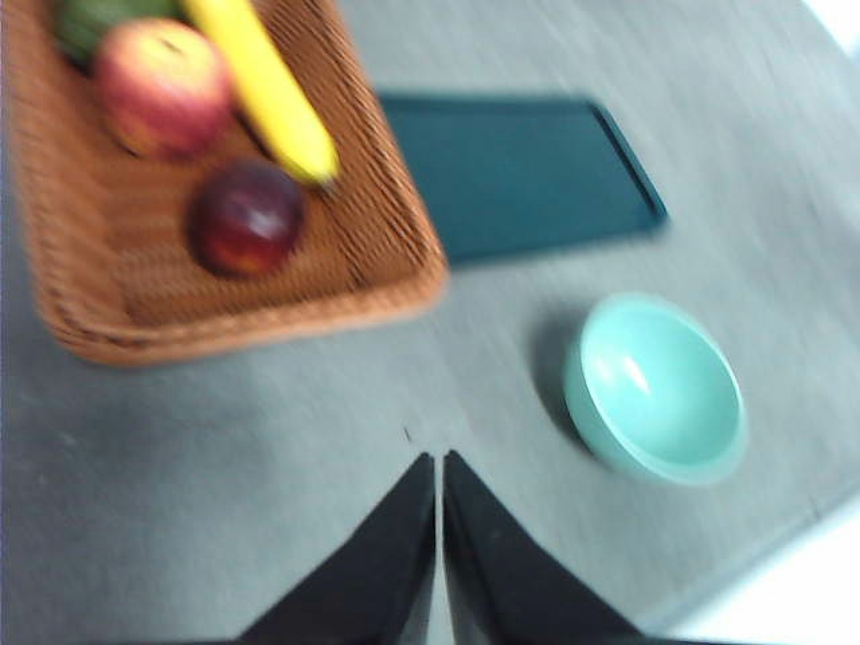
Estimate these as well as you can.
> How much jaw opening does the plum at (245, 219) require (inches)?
~2.3 in
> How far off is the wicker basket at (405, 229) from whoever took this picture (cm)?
~35.8 cm
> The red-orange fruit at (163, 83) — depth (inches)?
~12.5 in
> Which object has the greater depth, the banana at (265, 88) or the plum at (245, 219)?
the banana
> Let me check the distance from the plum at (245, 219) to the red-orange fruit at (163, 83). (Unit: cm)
~8.6 cm
